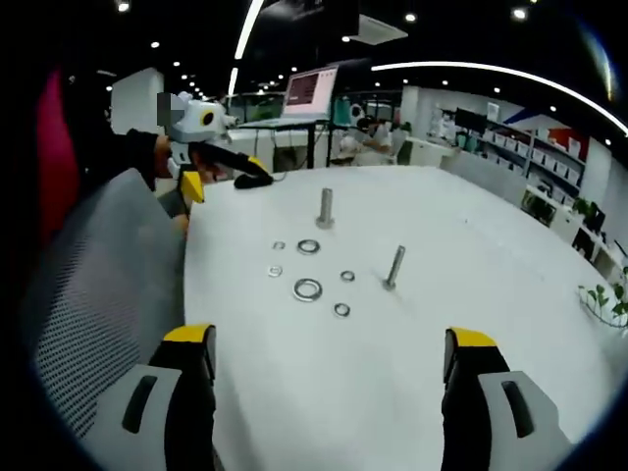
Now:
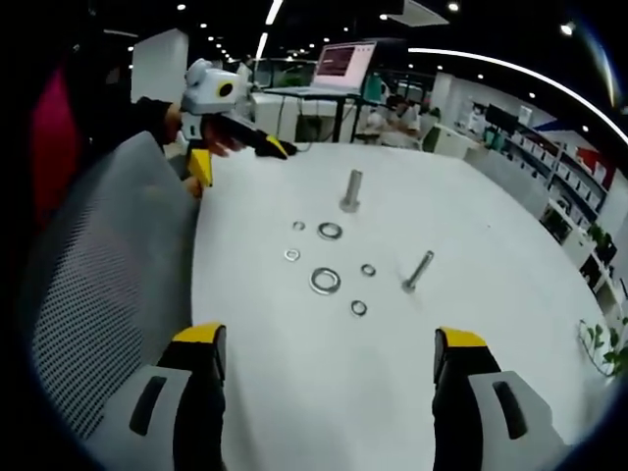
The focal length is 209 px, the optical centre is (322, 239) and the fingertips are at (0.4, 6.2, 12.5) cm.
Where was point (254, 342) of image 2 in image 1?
[246, 351]
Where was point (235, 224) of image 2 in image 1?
[220, 248]
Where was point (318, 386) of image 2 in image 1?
[310, 386]
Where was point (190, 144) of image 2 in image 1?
[181, 168]
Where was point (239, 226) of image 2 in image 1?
[225, 250]
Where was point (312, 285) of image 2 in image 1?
[295, 294]
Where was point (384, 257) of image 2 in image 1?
[362, 262]
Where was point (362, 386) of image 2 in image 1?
[354, 382]
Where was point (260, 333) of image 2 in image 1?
[251, 341]
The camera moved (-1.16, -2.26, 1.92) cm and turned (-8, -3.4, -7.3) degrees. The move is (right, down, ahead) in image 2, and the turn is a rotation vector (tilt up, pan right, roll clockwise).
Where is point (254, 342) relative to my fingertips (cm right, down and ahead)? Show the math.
In image 1: (246, 351)
Lens distortion: large, but it mostly cancels out here
Corrected for the turn = (246, 351) rotated by (8, 3.4, 7.3) degrees = (253, 305)
Shift in y = 305 - 342 = -37 px
Pixels from centre = 305 - 239 = 66 px
Depth = (focal length * move down - pixels from centre * move ahead) / shift = (209 * (-2.26) - 66 * 1.92) / (-37) = (-472.34 - 126.72) / (-37) = -599.06 / (-37) = 16.2 cm
Right of the camera ~ -6.0 cm
Down from the camera ~ 9.2 cm
From the fingertips = (right, down, depth) - fingertips = (-6.0, 9.2, 16.2) - (0.4, 6.2, 12.5) = (-6.4, 3.0, 3.7) cm
Between the fingers? no
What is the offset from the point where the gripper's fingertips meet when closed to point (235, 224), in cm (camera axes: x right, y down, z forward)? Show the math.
In image 1: (220, 248)
Lens distortion: too large to triangulate
Depth by eye ~ 28.3 cm
Right of the camera ~ -12.6 cm
Down from the camera ~ -2.3 cm
From the fingertips = (right, down, depth) - fingertips = (-12.6, -2.3, 28.3) - (0.4, 6.2, 12.5) = (-13.0, -8.5, 15.8) cm
Between the fingers? no
